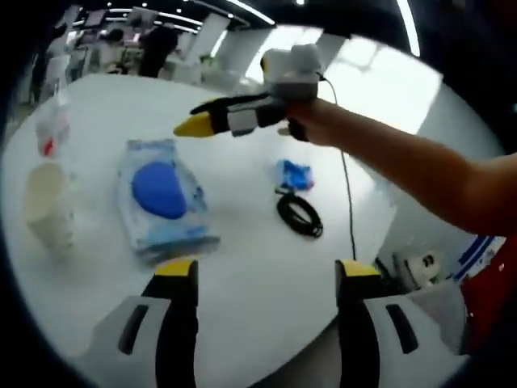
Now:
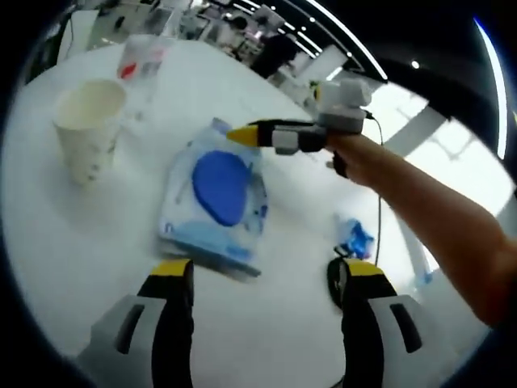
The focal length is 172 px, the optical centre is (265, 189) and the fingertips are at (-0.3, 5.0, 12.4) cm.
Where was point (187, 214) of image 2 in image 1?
[146, 226]
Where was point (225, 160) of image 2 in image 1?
[153, 169]
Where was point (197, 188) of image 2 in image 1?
[143, 203]
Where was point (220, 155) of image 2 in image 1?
[147, 168]
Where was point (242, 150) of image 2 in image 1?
[161, 154]
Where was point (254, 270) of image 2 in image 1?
[213, 238]
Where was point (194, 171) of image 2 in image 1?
[133, 192]
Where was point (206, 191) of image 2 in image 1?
[150, 201]
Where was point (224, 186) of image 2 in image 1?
[161, 189]
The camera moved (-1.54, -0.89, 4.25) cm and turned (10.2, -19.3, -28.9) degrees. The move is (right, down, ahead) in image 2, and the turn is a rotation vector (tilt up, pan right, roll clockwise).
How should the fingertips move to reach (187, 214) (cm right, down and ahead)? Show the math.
In image 1: (146, 226)
Lens distortion: too large to triangulate
Estimated depth ≈ 15.9 cm
Right of the camera ≈ -7.9 cm
Down from the camera ≈ 2.6 cm
From the fingertips = (right, down, depth) - fingertips = (-7.9, 2.6, 15.9) - (-0.3, 5.0, 12.4) = (-7.6, -2.4, 3.5) cm
Between the fingers? no
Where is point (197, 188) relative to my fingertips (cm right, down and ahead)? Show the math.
In image 1: (143, 203)
Lens distortion: too large to triangulate
Estimated depth ≈ 17.4 cm
Right of the camera ≈ -7.3 cm
Down from the camera ≈ -0.1 cm
From the fingertips = (right, down, depth) - fingertips = (-7.3, -0.1, 17.4) - (-0.3, 5.0, 12.4) = (-7.0, -5.1, 5.0) cm
Between the fingers? no
